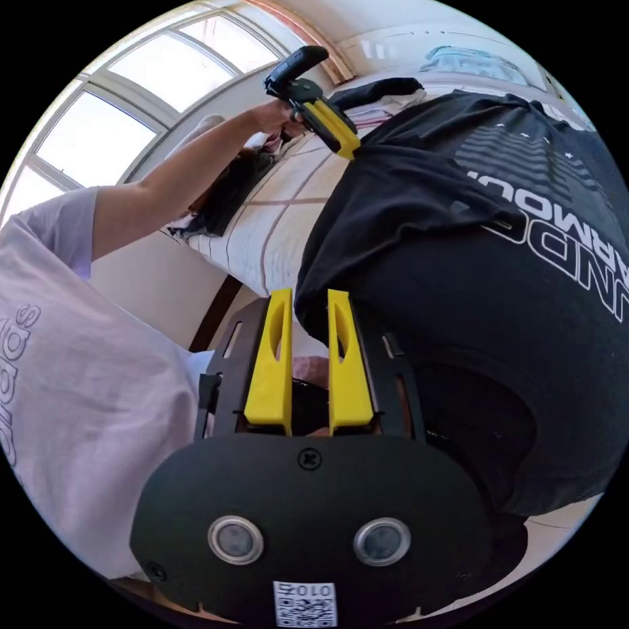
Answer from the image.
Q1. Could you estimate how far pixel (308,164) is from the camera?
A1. 0.34 meters

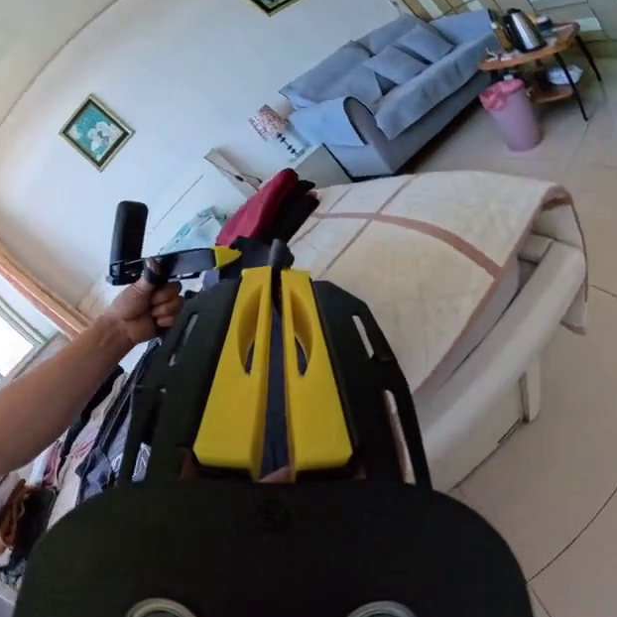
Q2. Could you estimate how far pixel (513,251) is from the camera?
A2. 0.22 meters

